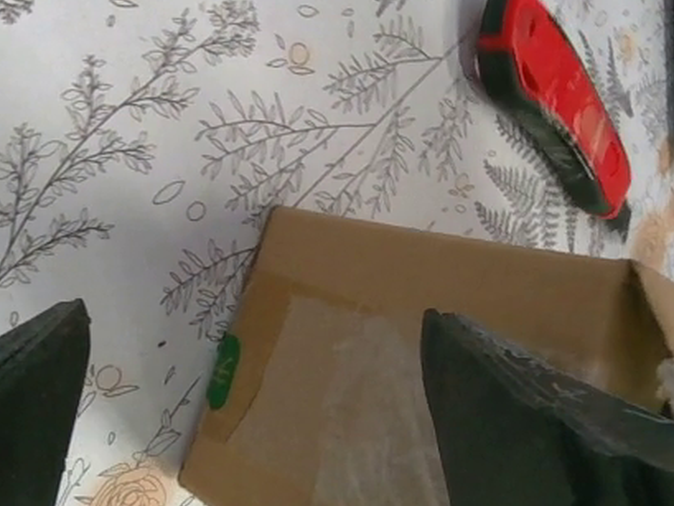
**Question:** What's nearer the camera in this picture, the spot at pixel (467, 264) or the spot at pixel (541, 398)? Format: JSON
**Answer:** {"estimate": "spot at pixel (541, 398)"}

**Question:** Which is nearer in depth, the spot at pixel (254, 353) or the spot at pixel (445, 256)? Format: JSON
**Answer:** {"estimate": "spot at pixel (445, 256)"}

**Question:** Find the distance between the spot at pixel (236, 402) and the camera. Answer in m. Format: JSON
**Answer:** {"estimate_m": 0.213}

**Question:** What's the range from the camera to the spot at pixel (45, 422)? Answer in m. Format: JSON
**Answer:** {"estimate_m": 0.117}

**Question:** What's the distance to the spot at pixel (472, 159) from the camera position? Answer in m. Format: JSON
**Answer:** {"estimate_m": 0.299}

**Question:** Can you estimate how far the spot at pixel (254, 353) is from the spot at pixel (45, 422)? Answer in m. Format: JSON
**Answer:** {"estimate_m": 0.101}

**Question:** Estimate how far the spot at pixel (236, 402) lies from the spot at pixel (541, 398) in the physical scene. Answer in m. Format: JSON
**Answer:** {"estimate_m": 0.130}

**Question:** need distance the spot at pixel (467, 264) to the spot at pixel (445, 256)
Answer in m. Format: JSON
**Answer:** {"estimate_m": 0.007}

